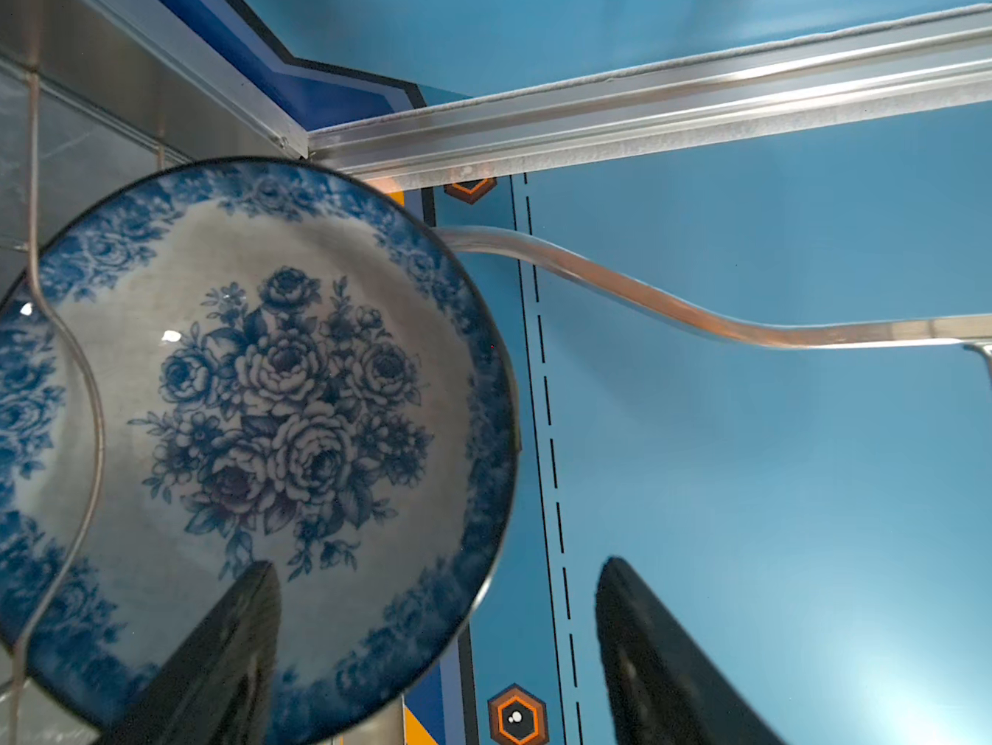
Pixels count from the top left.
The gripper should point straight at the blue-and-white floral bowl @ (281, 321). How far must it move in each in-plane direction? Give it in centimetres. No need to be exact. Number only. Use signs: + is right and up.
-5, +2
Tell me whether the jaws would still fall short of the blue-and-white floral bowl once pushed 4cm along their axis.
yes
